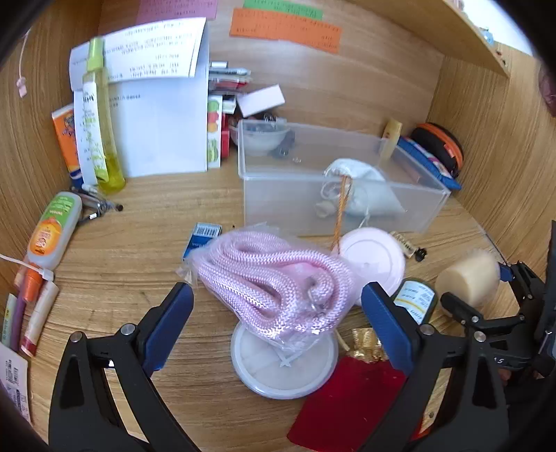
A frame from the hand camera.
Question: When you look at this picture and think about how far things are from the camera, which would you say is nearer, the surface at (x=417, y=288) or the surface at (x=163, y=315)?
Answer: surface at (x=163, y=315)

Question: When you look at this picture and think about how far things are from the camera, which would you say is nearer, the surface at (x=132, y=243) or the surface at (x=216, y=59)?
Answer: surface at (x=132, y=243)

Question: When you look at this picture and think about how far things are from the camera, which would you say is nearer, the surface at (x=135, y=132) or the surface at (x=105, y=252)?
Answer: surface at (x=105, y=252)

Question: Range to the surface at (x=337, y=296), in cm? Number only.
Answer: 10.8

Question: If you measured straight from the surface at (x=417, y=288) to the surface at (x=132, y=243) with a ruler, what would you get, in cm? Number only.
Answer: 25.7

